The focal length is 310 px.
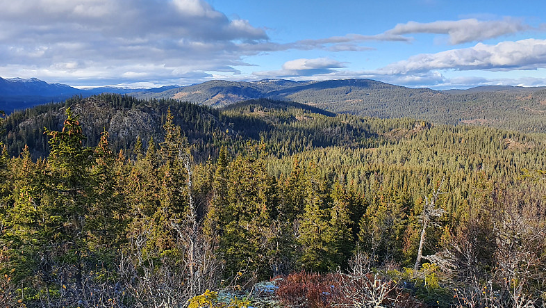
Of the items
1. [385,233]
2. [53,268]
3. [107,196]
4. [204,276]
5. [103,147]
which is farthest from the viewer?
[385,233]

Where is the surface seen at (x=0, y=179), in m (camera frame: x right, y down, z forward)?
(-18.10, 1.71, 19.44)

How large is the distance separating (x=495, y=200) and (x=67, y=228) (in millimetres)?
54471

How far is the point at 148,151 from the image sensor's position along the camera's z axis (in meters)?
38.6

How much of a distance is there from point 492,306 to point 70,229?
2000 cm

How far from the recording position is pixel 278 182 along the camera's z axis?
45223 mm

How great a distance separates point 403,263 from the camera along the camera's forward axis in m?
50.0

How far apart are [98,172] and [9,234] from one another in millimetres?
5664

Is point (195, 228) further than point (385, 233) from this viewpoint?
No

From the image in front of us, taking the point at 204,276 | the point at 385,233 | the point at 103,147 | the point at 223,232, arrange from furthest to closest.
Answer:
the point at 385,233 → the point at 223,232 → the point at 103,147 → the point at 204,276

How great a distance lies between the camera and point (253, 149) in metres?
33.1

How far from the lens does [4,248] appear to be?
42.0ft

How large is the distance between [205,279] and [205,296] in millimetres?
2860

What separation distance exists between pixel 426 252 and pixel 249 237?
38809 mm

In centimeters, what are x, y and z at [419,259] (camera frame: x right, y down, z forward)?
(1545, 1131, 3384)

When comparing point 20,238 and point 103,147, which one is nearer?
point 20,238

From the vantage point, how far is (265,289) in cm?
1474

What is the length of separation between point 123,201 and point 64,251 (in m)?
15.8

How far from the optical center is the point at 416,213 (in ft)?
201

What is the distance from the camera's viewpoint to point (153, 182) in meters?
33.3

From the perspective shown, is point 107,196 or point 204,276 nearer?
point 204,276

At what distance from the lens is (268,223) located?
2997 centimetres

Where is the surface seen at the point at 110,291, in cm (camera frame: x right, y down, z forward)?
(-471, 398, 853)
